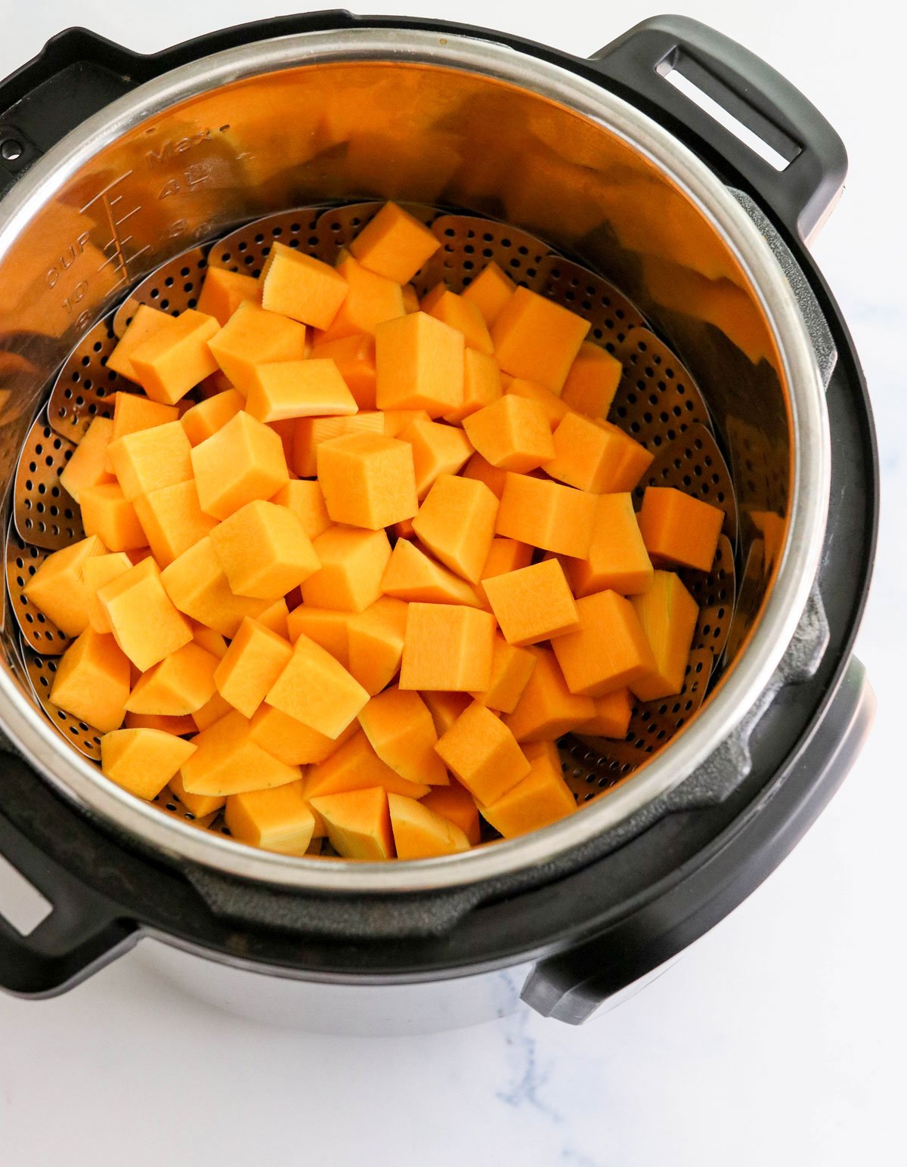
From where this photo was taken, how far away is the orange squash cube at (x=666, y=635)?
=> 18.2 inches
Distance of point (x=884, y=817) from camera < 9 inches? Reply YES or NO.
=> NO
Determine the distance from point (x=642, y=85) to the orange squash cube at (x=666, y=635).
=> 6.1 inches
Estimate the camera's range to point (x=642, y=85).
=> 17.3 inches
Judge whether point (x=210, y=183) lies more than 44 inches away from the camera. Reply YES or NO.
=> NO
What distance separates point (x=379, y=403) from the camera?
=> 18.8 inches
